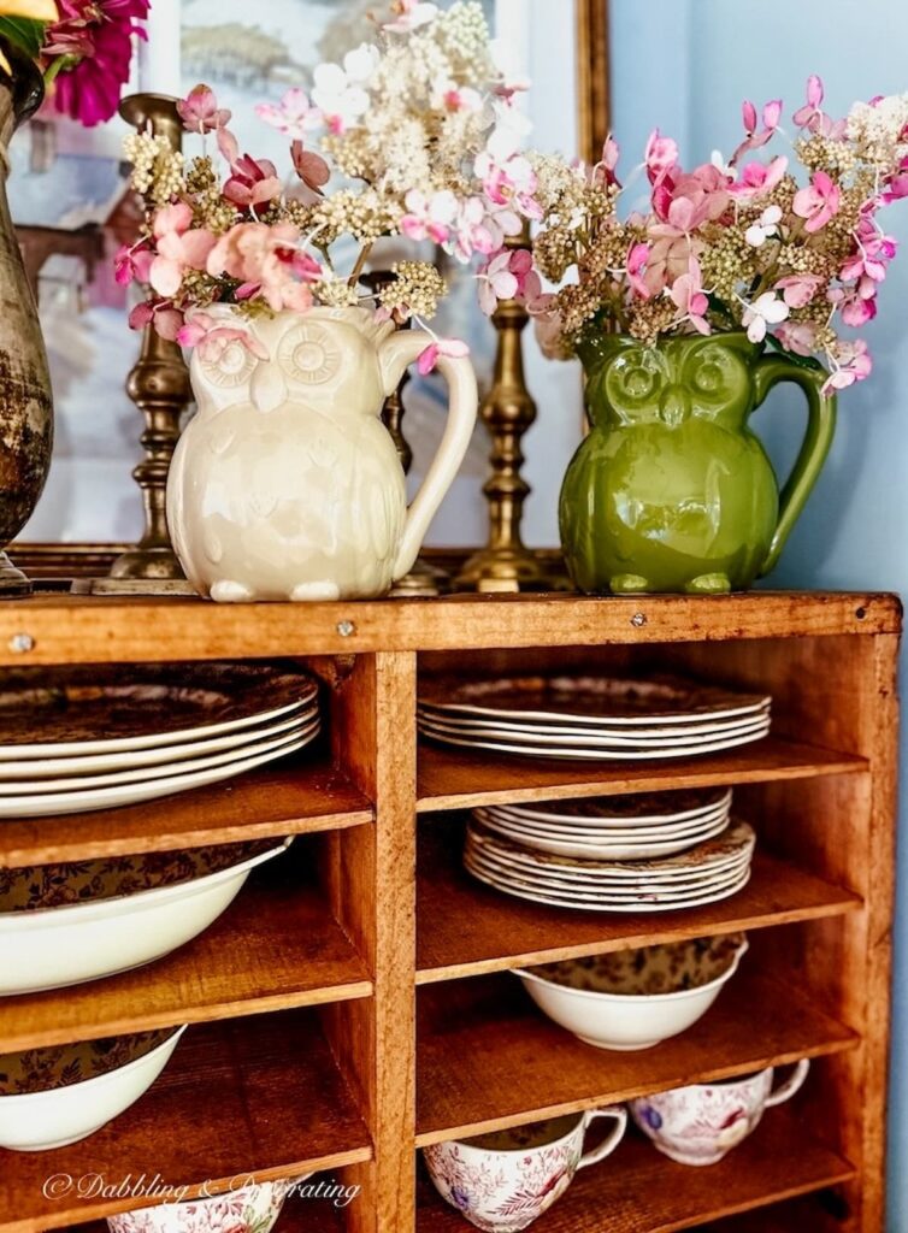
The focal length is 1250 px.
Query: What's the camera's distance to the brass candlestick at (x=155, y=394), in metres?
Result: The camera is 0.893 m from the brass candlestick at (x=155, y=394).
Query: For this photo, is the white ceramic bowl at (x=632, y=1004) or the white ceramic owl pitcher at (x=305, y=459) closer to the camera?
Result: The white ceramic owl pitcher is closer to the camera.
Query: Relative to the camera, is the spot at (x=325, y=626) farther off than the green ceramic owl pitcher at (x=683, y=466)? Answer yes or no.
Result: no
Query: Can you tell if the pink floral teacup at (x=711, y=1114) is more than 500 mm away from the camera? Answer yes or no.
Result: yes
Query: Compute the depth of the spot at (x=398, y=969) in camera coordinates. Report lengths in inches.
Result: It's 28.7 in away.
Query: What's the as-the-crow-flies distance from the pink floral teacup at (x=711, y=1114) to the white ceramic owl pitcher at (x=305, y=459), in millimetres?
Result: 541 mm or so.
